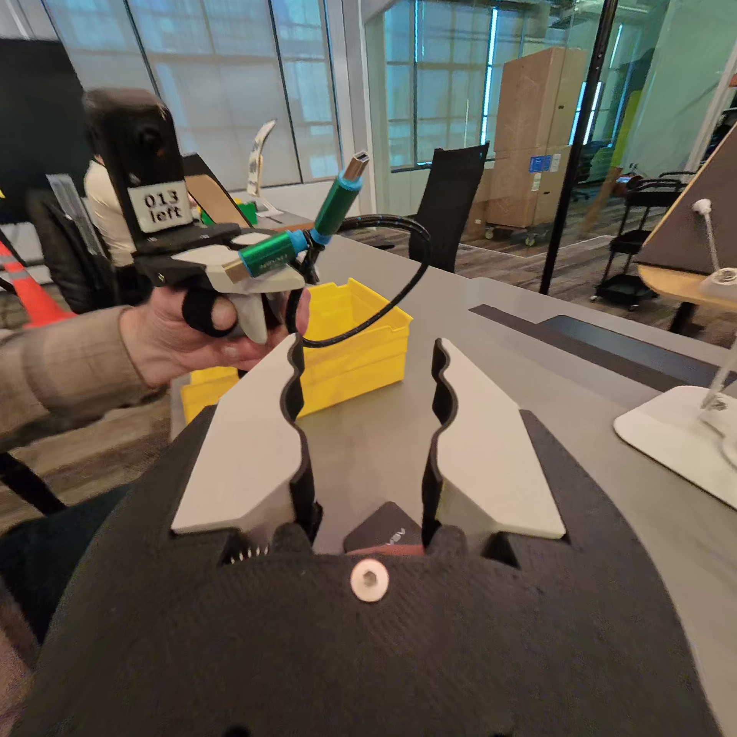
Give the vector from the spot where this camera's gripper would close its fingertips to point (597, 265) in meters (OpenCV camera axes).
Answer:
(2.084, -0.922, 2.658)

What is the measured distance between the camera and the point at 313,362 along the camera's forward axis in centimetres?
36.9

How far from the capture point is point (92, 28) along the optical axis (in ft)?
10.245

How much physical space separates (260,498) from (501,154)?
14.063 feet

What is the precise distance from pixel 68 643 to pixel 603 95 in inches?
252.06

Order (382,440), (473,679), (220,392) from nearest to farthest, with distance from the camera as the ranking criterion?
(473,679) → (220,392) → (382,440)

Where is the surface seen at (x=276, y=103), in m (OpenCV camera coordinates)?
(-1.223, -3.525, 4.112)

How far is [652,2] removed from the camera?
134.97 inches

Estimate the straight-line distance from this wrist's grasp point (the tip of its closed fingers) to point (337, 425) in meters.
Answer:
0.264

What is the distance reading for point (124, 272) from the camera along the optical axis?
5.705ft

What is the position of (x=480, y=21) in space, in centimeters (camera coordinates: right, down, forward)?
(167.1, -517.9, 461.7)

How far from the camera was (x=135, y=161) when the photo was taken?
0.651 ft

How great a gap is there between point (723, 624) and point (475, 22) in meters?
7.024

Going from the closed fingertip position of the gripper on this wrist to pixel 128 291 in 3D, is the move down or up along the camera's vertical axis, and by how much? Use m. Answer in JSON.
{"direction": "up", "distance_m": 0.432}

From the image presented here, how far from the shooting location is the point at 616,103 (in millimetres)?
4031

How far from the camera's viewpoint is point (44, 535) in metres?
0.305

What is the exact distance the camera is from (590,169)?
4.302 meters

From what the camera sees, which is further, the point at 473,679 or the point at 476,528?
the point at 476,528

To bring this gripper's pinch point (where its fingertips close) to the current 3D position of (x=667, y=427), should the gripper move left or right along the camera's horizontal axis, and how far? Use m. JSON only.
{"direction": "right", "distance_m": 0.333}

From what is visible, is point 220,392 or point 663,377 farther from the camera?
point 663,377

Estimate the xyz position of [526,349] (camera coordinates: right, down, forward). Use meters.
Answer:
(0.261, -0.031, 0.509)

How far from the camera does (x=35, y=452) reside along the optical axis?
1415mm

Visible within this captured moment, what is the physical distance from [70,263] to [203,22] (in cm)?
387.4

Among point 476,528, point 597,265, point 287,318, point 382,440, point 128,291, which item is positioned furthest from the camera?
point 597,265

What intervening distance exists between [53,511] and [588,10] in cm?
627.3

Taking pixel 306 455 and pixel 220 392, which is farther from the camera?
pixel 220 392

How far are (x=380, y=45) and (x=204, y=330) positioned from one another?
5.669 meters
